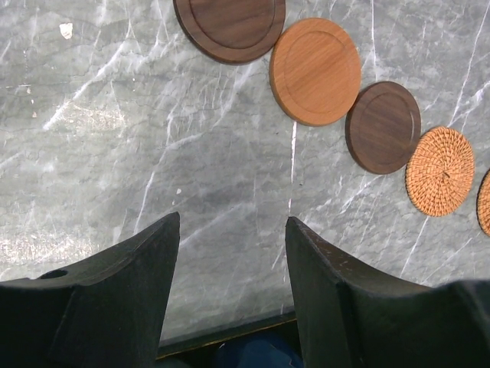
(1) how far to the dark coaster at (230, 24) from the fingertips
Measure in centimeters. Return JSON.
Solution: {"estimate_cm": 16.5}
